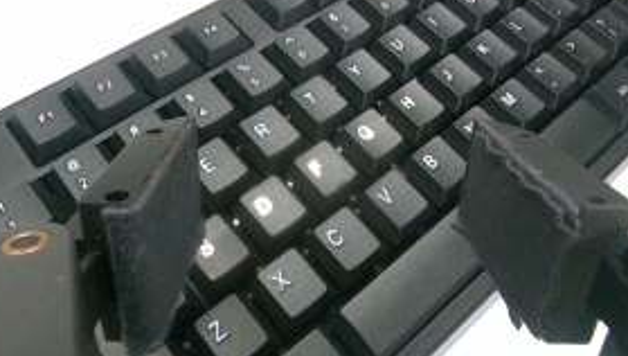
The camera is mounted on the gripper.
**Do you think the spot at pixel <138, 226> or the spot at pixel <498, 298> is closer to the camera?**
The spot at pixel <138, 226> is closest.

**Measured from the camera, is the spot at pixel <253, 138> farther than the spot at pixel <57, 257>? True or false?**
True

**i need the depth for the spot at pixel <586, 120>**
The depth is 15.9 cm.

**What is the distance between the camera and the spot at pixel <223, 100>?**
I'd say 14.3 cm.

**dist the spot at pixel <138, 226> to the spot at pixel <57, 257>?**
Around 1.2 cm.

